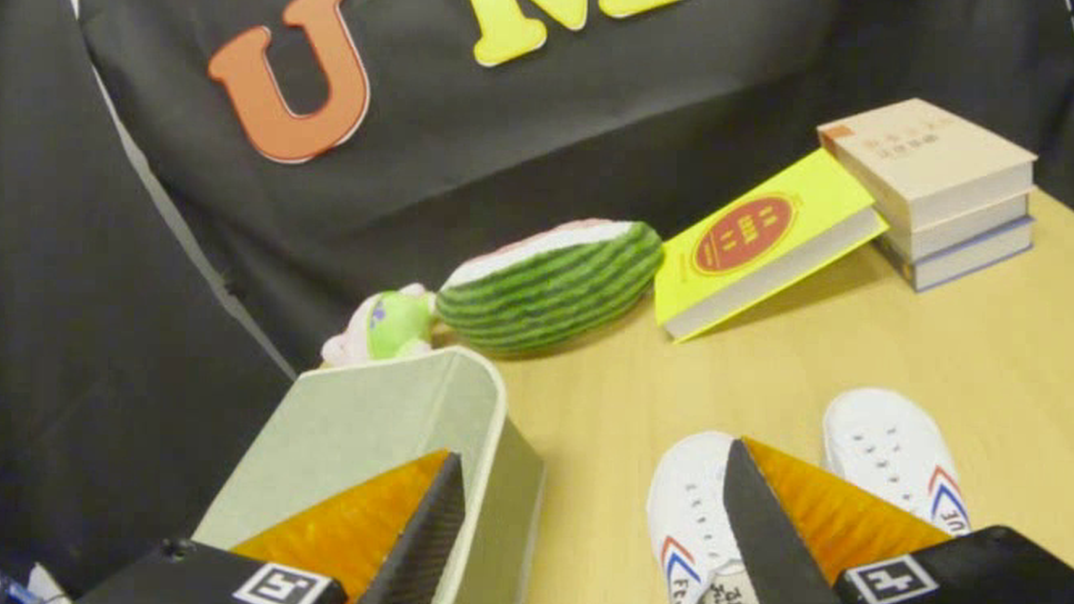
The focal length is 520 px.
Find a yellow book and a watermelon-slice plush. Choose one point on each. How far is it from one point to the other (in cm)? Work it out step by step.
Yellow book: at (759, 244), depth ≈ 56.4 cm
Watermelon-slice plush: at (549, 281), depth ≈ 59.1 cm
Offset in the image plane ≈ 24.1 cm
Depth offset = 59.1 - 56.4 = 2.7 cm
Straight-line distance = √(offset in the image plane² + depth offset²) = √(24.1² + 2.7²) = 24.3 cm
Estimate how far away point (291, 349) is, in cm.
100.6
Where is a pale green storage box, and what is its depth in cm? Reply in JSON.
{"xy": [356, 435], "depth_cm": 48.8}
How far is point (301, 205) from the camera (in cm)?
85.0
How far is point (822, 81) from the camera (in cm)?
71.2
